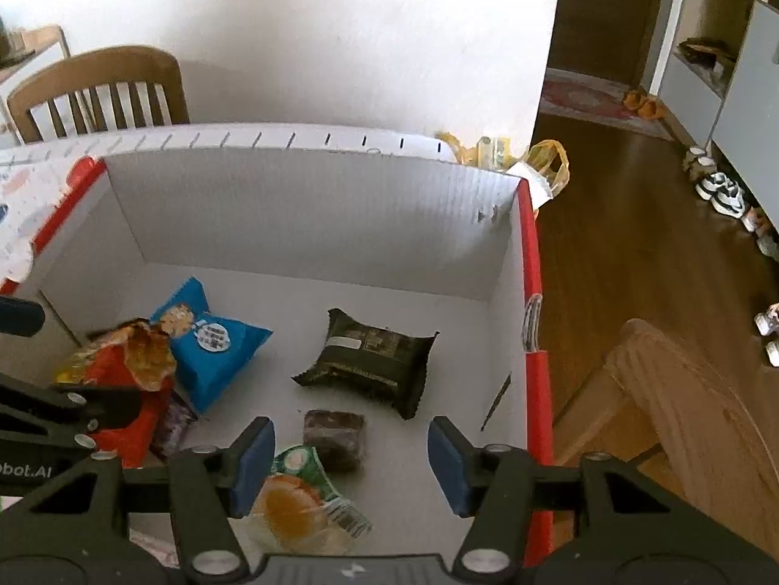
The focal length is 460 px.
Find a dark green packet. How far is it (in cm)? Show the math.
Position in the image: (366, 359)
Endpoints: (324, 344), (426, 377)
Apparent span = sqrt((426 - 324)^2 + (377 - 344)^2) = 107 px
Physical span: about 6.3 cm
Depth = focal length * physical span / apparent span = 460 * 6.3 / 107 = 27.1 cm
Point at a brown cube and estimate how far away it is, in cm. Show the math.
Position in the image: (334, 435)
Endpoints: (302, 440), (365, 443)
Apparent span = sqrt((365 - 302)^2 + (443 - 440)^2) = 63 px
Physical span: about 3.2 cm
Depth = focal length * physical span / apparent span = 460 * 3.2 / 63 = 23.4 cm
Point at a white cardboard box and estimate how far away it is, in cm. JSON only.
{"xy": [308, 228], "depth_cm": 28.9}
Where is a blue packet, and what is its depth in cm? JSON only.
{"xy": [210, 338], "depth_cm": 26.1}
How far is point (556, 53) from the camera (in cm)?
209.2
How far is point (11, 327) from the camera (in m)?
0.174
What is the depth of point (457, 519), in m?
0.221
